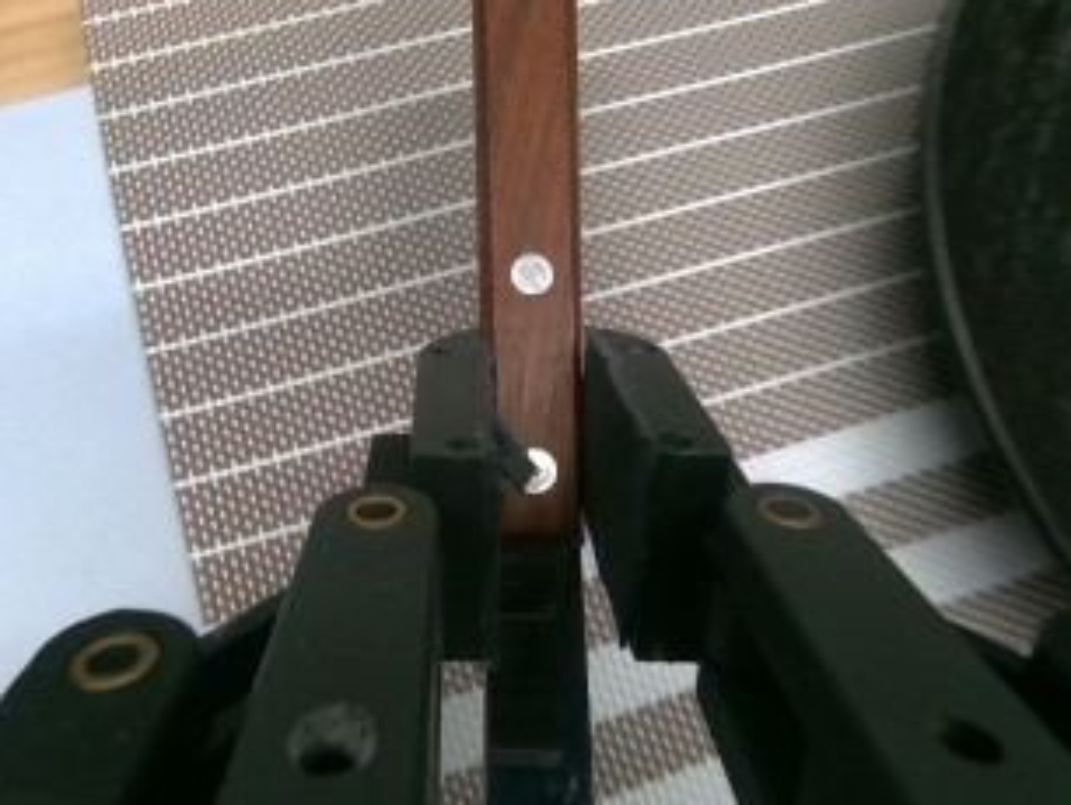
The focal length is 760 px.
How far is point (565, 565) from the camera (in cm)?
9.1
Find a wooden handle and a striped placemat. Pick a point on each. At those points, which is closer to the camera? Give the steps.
Wooden handle: pixel (537, 327), depth ≈ 9.6 cm
Striped placemat: pixel (281, 71), depth ≈ 15.6 cm
Comparison: 9.6 < 15.6
Answer: wooden handle
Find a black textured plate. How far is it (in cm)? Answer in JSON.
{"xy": [1062, 117], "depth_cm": 13.8}
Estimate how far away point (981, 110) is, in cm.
13.3
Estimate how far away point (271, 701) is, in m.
0.051
